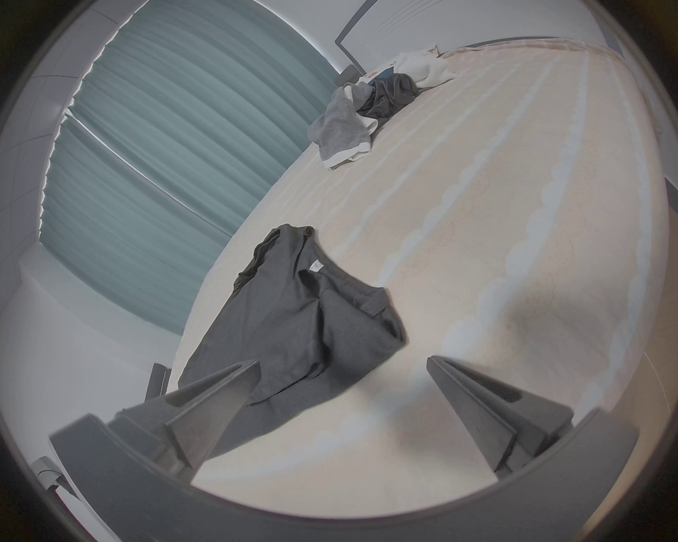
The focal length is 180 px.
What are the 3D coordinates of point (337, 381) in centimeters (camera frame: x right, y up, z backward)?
(-0.1, -8.3, -12.5)

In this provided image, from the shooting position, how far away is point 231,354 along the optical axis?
0.256 meters

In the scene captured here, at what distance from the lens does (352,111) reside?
29.4cm

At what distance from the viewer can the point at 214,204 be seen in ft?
4.254

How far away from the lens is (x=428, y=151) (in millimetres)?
190

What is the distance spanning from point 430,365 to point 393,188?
0.187 m

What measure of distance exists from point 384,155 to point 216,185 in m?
1.513

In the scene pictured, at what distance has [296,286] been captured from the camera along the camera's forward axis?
0.204 metres

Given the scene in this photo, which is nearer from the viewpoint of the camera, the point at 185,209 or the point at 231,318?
the point at 231,318

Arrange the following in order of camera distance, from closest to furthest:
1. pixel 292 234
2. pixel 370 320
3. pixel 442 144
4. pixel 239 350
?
pixel 370 320 → pixel 442 144 → pixel 239 350 → pixel 292 234

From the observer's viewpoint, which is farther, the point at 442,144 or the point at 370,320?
the point at 442,144

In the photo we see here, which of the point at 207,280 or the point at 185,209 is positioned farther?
the point at 185,209

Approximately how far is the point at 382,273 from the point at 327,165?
355 mm

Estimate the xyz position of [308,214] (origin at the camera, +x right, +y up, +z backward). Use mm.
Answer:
(-58, 108, -335)

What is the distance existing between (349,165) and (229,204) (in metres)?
1.431

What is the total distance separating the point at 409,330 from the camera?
0.110 metres

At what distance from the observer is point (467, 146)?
150mm

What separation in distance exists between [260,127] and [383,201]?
1489mm

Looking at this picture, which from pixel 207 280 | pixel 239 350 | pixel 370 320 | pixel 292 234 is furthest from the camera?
pixel 207 280

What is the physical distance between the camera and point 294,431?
122 mm

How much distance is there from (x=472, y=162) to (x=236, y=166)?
62.46 inches

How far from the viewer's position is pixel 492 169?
0.117m

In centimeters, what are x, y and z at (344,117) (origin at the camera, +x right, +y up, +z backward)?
(1.1, 31.2, -30.3)
